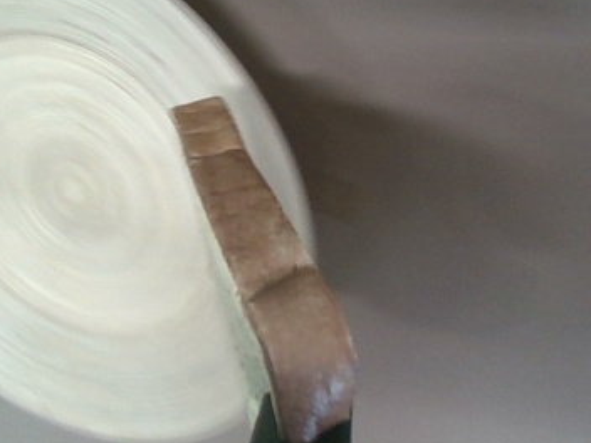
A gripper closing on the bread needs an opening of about 18 mm.
